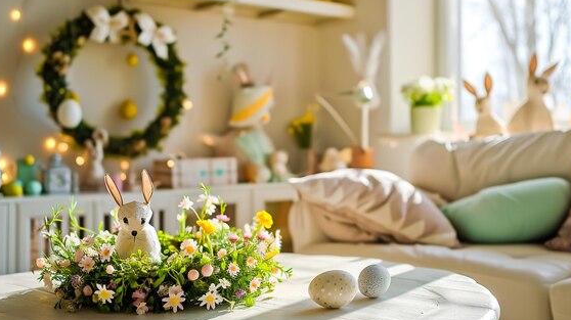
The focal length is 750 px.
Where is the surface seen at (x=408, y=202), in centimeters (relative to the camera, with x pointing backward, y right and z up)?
(-266, 44, -15)

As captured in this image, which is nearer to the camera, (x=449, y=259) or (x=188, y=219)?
(x=449, y=259)

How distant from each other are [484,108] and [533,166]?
47 cm

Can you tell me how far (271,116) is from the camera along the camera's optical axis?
391cm

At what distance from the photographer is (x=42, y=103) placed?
3152mm

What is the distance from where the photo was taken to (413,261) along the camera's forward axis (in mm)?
2487

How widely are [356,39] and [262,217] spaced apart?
7.98ft

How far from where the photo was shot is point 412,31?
3784 millimetres

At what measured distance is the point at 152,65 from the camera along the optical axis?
3.41m

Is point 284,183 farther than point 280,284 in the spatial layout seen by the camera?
Yes

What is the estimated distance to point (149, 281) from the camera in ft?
4.74

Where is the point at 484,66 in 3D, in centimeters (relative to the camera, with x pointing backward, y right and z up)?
(-369, 99, 46)

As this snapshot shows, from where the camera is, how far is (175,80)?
3327mm

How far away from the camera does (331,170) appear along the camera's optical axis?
361 centimetres

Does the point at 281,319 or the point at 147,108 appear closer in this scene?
the point at 281,319

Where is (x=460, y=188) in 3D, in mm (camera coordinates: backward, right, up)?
(-2976, 702, -115)

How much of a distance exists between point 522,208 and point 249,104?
4.84 ft

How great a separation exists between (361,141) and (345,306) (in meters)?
2.14

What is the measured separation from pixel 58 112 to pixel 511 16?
2.12m

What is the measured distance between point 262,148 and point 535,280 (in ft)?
5.73

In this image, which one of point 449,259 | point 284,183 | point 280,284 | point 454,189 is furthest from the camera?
point 284,183

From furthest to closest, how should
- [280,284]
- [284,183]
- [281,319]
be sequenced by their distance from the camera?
[284,183] > [280,284] > [281,319]

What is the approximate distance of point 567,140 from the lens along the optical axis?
106 inches
